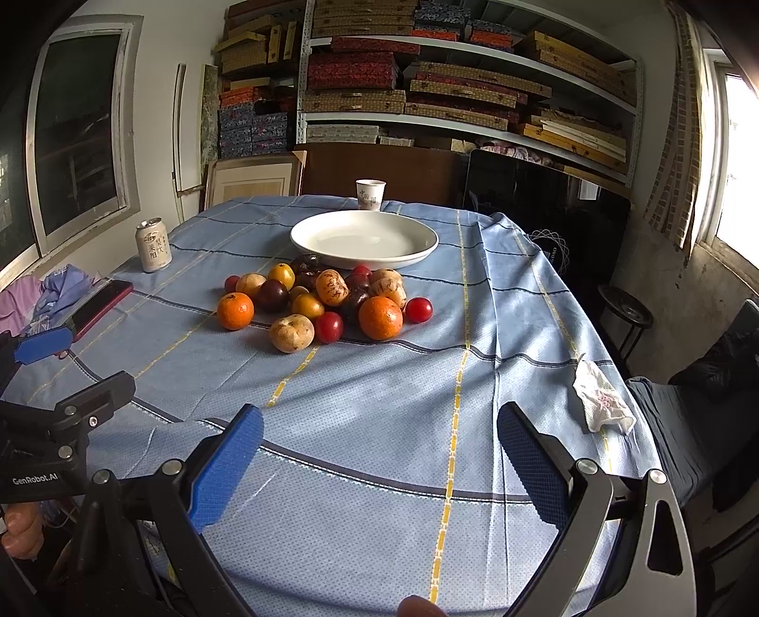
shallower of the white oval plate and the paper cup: the white oval plate
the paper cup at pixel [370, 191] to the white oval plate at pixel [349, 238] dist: 7.7 in
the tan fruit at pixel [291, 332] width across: 1.8 in
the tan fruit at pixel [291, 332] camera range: 10.7 in
